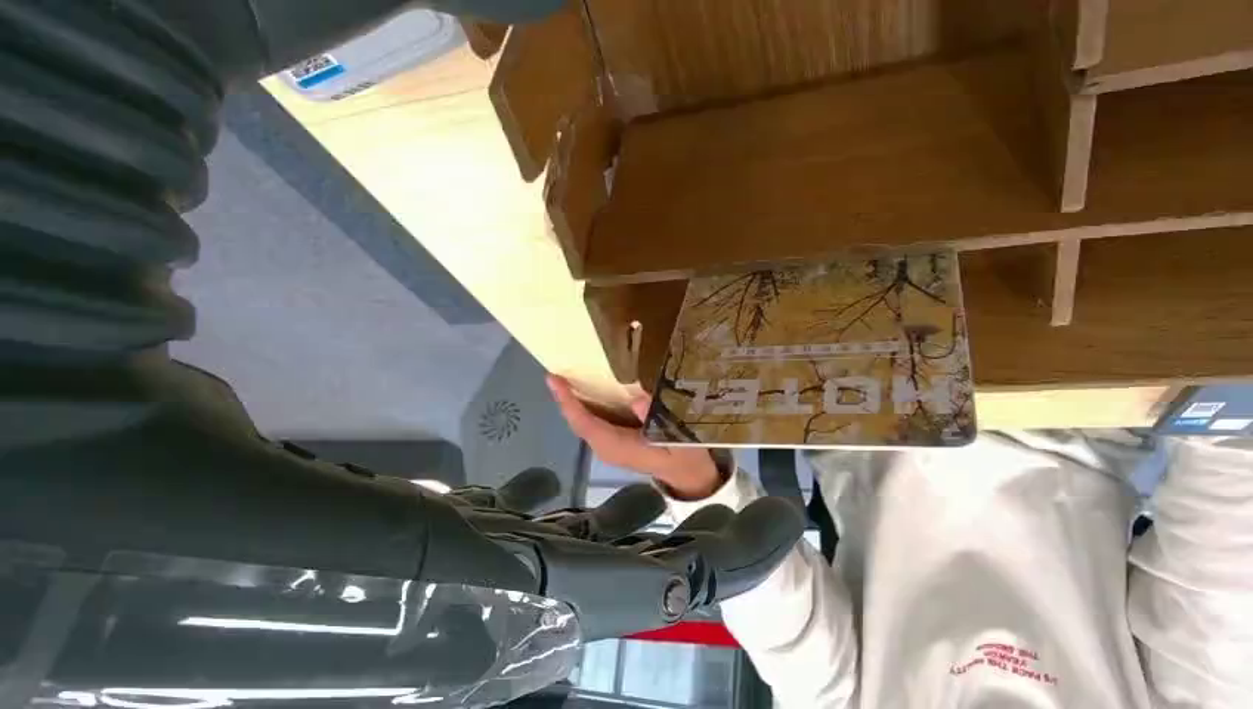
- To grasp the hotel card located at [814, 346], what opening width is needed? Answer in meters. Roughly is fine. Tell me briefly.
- In reality, the hotel card located at [814, 346] is 0.05 m wide.
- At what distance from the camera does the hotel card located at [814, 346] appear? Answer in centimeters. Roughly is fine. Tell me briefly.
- The range from the camera to the hotel card located at [814, 346] is 12 cm.
